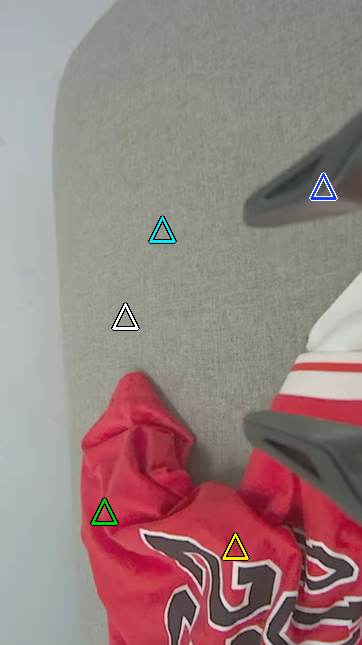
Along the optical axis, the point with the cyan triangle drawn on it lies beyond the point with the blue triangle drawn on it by 22.8 cm.
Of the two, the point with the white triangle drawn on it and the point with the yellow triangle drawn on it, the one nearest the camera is the point with the yellow triangle drawn on it.
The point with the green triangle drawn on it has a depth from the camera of 26.7 cm.
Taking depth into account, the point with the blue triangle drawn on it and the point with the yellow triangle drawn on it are 18.0 cm apart.
